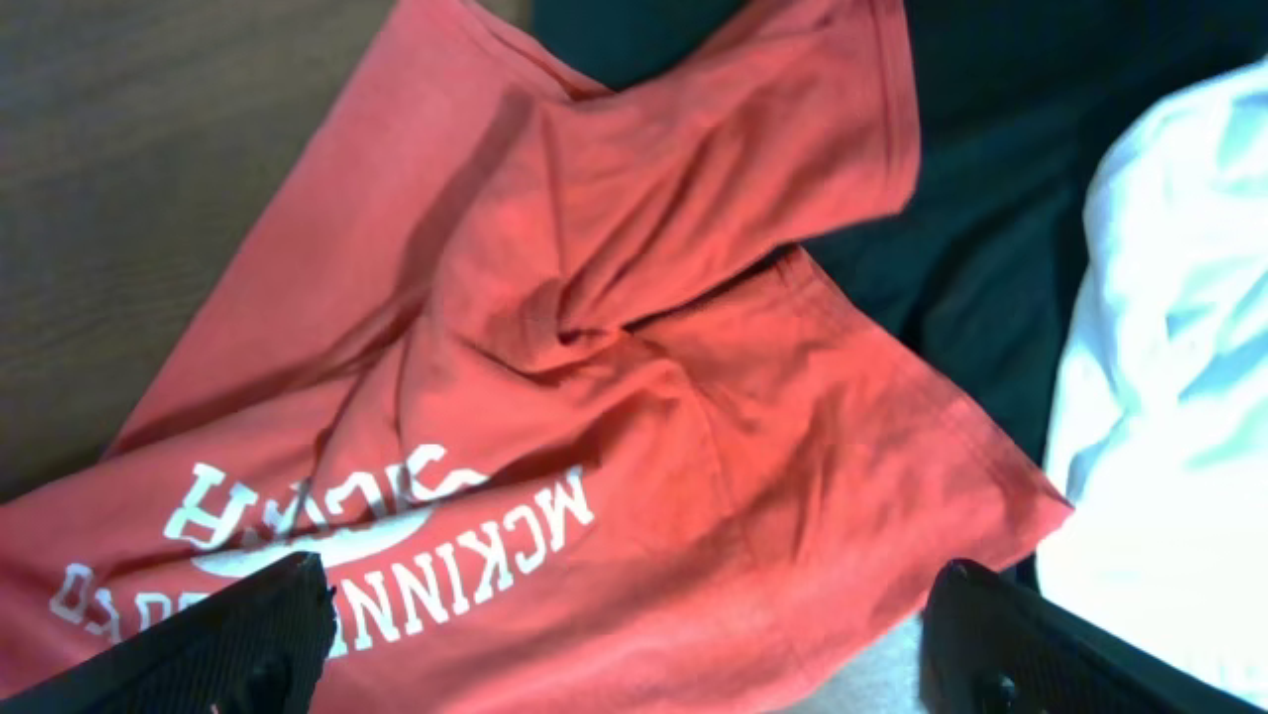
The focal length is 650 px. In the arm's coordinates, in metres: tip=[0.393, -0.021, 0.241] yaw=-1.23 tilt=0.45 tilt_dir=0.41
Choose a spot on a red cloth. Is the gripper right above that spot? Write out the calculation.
Red cloth: at (631, 478)
Where the gripper would land: (644, 436)
Offset right in the picture ~ -0.007 m
Offset up in the picture ~ -0.023 m
Picture right, in the arm's axes = (cos(yaw), sin(yaw)) = (cos(-1.23), sin(-1.23)) = (0.334, -0.942)
Picture up, in the arm's axes = (-sin(yaw), cos(yaw)) = (0.942, 0.334)
Move = offset right * picture right + offset up * picture up = -0.007 * (0.334, -0.942) + (-0.023) * (0.942, 0.334) = (-0.024, -0.001) m
Goal = tip + move = (0.393, -0.021) + (-0.024, -0.001) = (0.369, -0.022) m
Distance to move = sqrt((-0.024)**2 + (-0.001)**2) = 0.024 m
Lined up (within 0.02 m)? 0.024 >= 0.02, so no
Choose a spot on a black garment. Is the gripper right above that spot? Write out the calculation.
Black garment: at (1041, 72)
Where the gripper would land: (644, 436)
Offset right in the picture ~ 0.182 m
Offset up in the picture ~ 0.173 m
Picture right, in the arm's axes = (cos(yaw), sin(yaw)) = (cos(-1.23), sin(-1.23)) = (0.334, -0.942)
Picture up, in the arm's axes = (-sin(yaw), cos(yaw)) = (0.942, 0.334)
Move = offset right * picture right + offset up * picture up = 0.182 * (0.334, -0.942) + 0.173 * (0.942, 0.334) = (0.224, -0.114) m
Goal = tip + move = (0.393, -0.021) + (0.224, -0.114) = (0.617, -0.135) m
Distance to move = sqrt(0.224**2 + (-0.114)**2) = 0.251 m
Lined up (within 0.02 m)? 0.251 >= 0.02, so no
